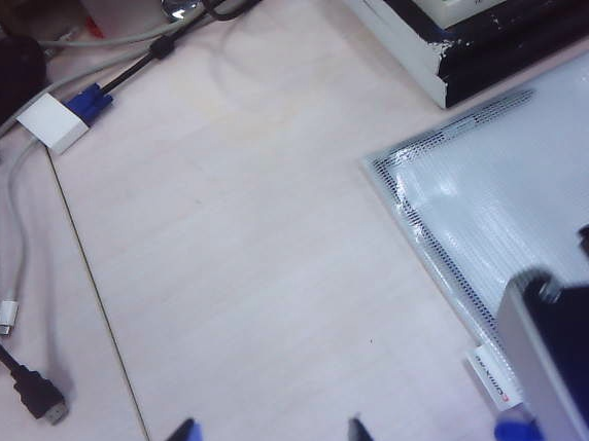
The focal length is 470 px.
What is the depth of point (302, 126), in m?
0.412
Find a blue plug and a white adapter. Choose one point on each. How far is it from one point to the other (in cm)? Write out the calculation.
Blue plug: at (91, 103), depth ≈ 44.4 cm
White adapter: at (55, 122), depth ≈ 43.5 cm
Gap in the image plane ≈ 3.6 cm
Depth gap = 44.4 − 43.5 = 0.9 cm
Total distance = √(gap in the image plane² + depth gap²) = √(3.6² + 0.9²) = 3.7 cm
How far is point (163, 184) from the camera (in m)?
0.405
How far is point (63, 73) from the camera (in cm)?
48.1
